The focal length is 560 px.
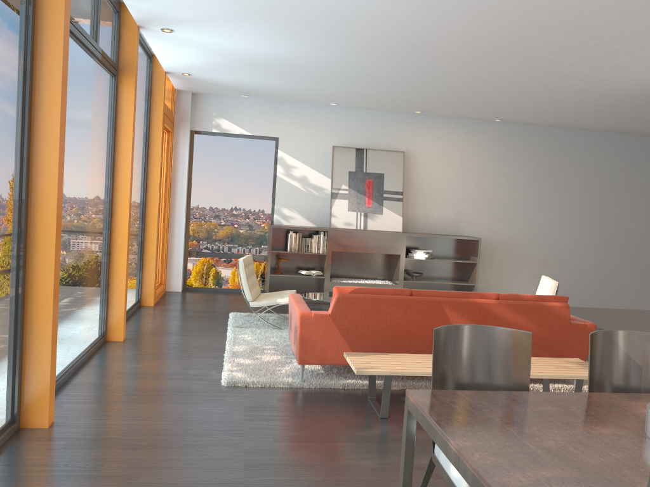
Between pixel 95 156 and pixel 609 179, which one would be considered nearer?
pixel 95 156

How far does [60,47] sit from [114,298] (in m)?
2.92

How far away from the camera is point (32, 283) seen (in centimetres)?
343

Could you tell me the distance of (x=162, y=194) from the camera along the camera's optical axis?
28.2ft

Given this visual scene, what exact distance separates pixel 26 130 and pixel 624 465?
3405 mm

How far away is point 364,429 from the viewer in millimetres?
3805

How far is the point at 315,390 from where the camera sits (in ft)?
14.9

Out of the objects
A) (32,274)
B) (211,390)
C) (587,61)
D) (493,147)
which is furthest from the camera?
(493,147)

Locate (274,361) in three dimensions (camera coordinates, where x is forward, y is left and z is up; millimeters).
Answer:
(5228, 469, -1139)

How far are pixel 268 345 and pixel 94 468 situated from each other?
9.21 feet

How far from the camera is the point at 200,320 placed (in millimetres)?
6909

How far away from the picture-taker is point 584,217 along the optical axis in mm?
10009

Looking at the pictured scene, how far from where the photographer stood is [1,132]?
3.05 metres

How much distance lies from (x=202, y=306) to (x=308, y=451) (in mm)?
4705

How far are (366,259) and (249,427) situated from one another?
5296 millimetres

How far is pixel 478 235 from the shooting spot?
32.0 feet

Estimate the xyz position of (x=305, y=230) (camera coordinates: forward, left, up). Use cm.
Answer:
(915, 33, 13)

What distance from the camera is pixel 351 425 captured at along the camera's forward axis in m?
3.87

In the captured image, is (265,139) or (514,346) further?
(265,139)

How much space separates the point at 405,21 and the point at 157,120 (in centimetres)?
391

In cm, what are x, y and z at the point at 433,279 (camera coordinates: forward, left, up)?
(930, -180, -68)

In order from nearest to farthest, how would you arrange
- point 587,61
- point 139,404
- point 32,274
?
point 32,274 → point 139,404 → point 587,61
